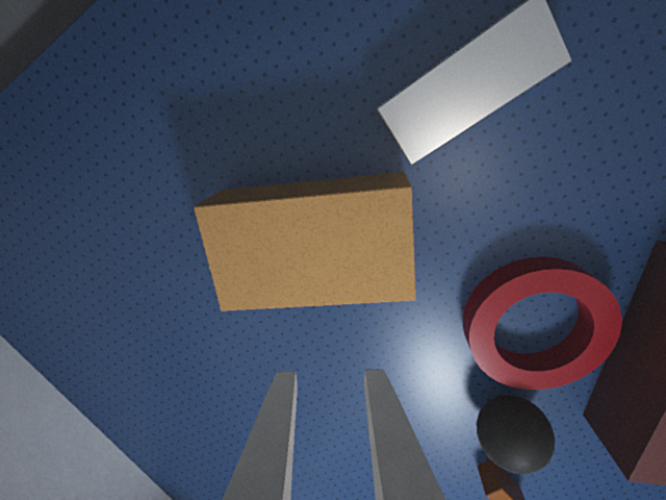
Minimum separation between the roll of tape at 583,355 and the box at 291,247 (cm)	5.9
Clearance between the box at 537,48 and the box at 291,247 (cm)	0.9
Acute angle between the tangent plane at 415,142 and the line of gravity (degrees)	90
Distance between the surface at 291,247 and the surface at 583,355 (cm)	25.4
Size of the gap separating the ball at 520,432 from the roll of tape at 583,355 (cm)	1.3
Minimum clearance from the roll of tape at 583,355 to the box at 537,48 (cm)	11.8
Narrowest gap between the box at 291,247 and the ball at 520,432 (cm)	14.3
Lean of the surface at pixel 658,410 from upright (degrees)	1
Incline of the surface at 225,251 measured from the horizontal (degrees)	0
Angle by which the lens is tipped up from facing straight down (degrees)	23
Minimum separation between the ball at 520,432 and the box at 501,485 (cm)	4.0
